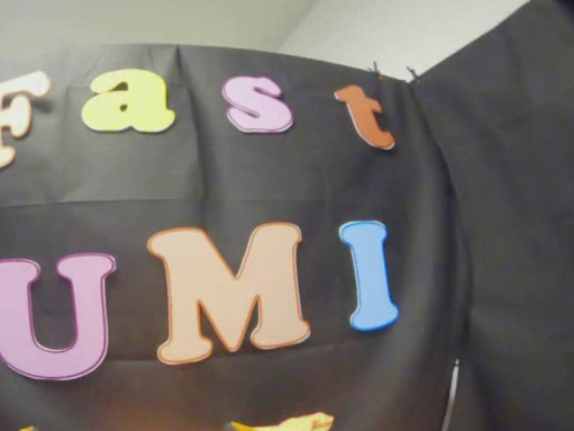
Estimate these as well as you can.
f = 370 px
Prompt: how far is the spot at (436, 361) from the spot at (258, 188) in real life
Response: 68.3 centimeters

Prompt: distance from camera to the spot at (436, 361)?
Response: 86.5 centimeters

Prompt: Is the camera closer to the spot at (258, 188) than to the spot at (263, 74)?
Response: Yep

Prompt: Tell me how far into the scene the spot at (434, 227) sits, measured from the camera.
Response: 98.1 centimeters

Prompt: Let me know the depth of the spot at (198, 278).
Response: 67.4 centimeters

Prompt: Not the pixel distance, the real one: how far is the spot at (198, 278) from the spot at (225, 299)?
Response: 7.1 centimeters

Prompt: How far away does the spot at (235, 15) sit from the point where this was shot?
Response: 177.3 centimeters

